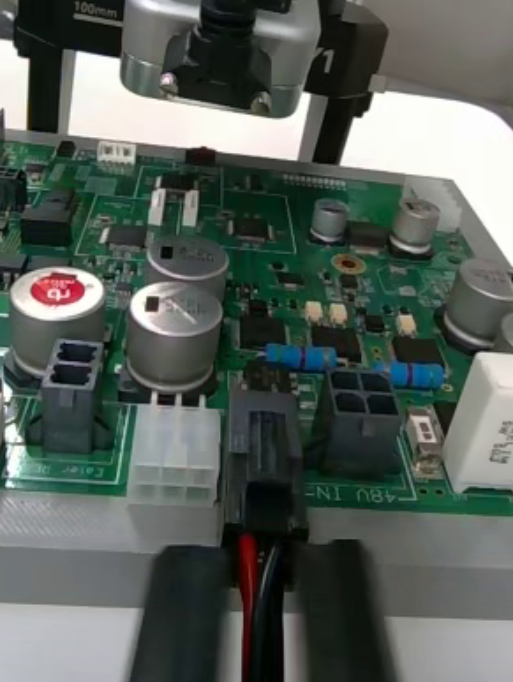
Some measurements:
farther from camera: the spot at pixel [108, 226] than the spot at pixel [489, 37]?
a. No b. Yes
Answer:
a
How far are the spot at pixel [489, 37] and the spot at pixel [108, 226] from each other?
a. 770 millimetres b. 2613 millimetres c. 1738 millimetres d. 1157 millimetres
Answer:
c
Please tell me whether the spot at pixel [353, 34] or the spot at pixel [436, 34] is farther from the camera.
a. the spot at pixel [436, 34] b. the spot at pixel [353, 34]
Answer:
a
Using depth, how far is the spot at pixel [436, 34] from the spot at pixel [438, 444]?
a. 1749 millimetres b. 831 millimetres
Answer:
a
